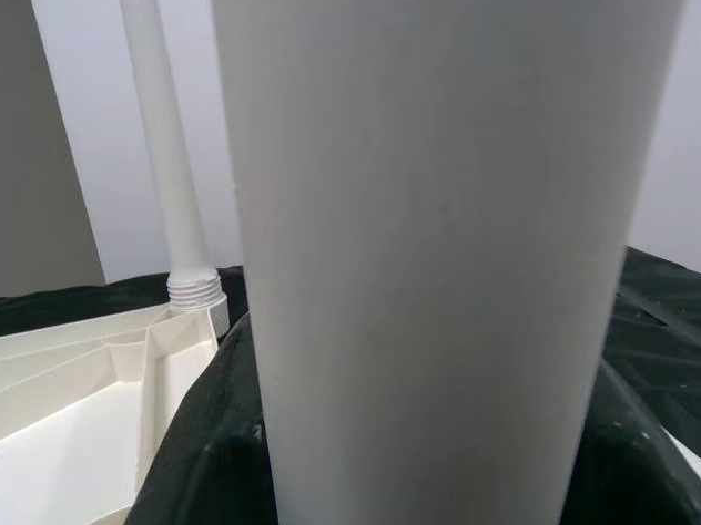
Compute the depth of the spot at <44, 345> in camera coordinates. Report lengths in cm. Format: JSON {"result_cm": 35}
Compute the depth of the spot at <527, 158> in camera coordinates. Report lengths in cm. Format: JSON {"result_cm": 5}
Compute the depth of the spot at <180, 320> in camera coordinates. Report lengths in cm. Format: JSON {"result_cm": 38}
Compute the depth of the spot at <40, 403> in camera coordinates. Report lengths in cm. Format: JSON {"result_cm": 32}
